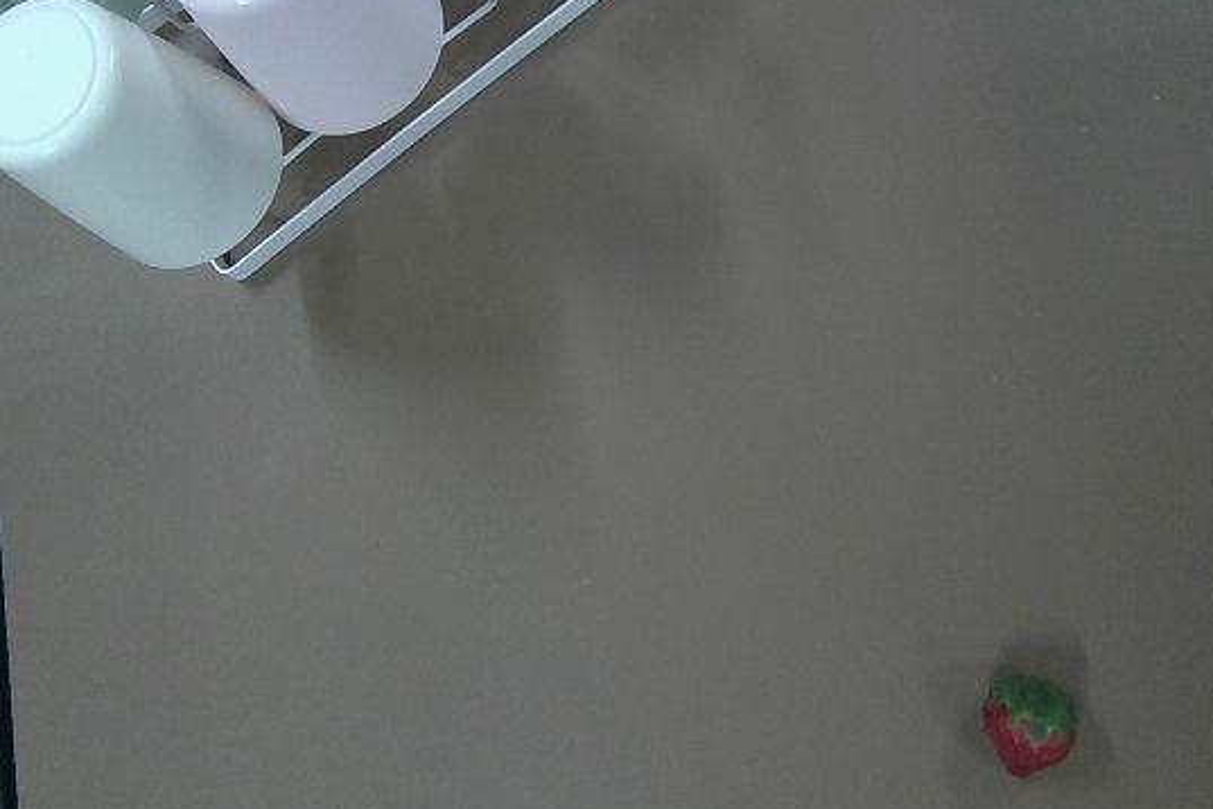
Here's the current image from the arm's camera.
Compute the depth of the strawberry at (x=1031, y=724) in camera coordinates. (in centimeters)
36.5 cm
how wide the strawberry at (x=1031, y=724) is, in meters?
0.030 m
